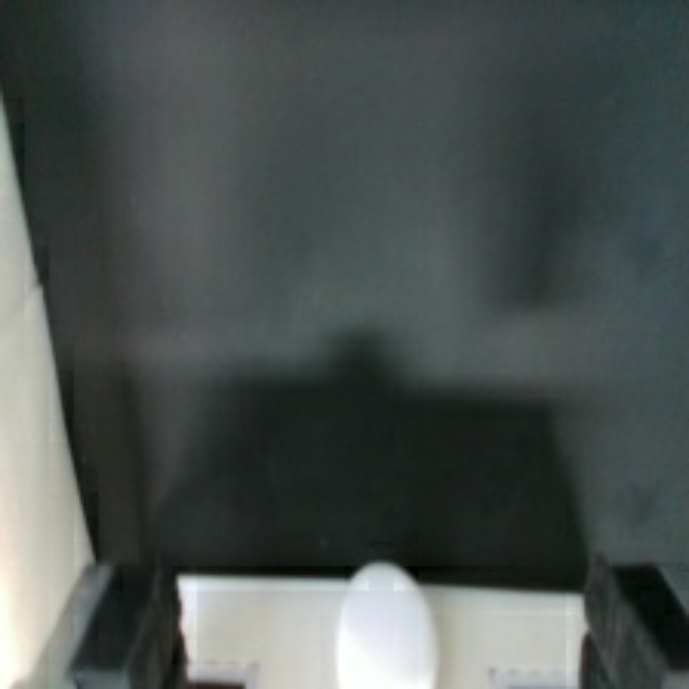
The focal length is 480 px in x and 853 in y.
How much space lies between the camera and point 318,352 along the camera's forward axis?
0.325 feet

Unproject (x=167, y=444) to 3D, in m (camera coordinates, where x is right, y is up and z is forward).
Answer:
(-0.039, -0.013, 0.105)

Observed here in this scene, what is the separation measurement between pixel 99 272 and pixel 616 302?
10.1 cm

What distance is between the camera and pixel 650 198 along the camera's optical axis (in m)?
0.092

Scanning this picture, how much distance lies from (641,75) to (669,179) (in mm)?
14

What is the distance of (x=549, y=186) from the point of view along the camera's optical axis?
90mm

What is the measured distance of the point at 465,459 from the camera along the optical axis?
0.356 ft

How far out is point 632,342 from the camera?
0.331ft

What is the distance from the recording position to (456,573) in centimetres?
11.7

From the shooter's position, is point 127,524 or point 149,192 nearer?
point 149,192

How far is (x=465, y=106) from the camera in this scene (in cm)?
8.5

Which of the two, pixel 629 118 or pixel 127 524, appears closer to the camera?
pixel 629 118

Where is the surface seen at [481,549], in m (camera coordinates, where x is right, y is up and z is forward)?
(0.032, -0.028, 0.117)

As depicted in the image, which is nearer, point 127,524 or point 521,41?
point 521,41

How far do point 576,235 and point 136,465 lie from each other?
0.095 metres

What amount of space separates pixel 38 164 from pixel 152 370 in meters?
0.029

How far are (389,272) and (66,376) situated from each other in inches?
2.62

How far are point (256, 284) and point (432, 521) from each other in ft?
0.169

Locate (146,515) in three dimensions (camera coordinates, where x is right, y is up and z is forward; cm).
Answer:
(-4.6, -2.2, 11.0)

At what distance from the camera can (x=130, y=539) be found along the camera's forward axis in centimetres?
11.2

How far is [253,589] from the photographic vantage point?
0.107 meters
